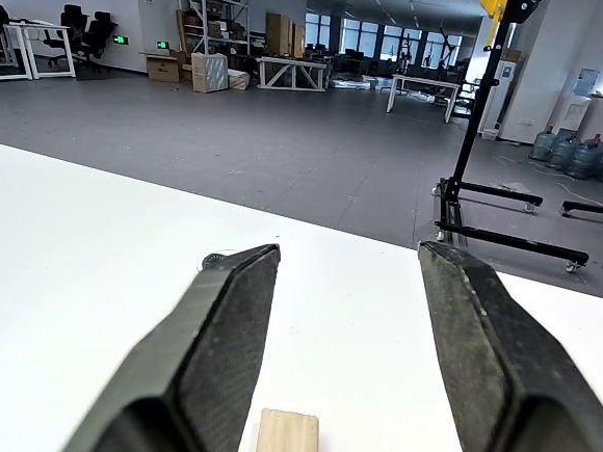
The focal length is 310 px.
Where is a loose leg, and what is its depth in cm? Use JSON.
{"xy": [286, 440], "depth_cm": 18.2}
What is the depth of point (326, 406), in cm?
21.8
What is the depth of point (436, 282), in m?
0.086
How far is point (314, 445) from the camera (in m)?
0.181
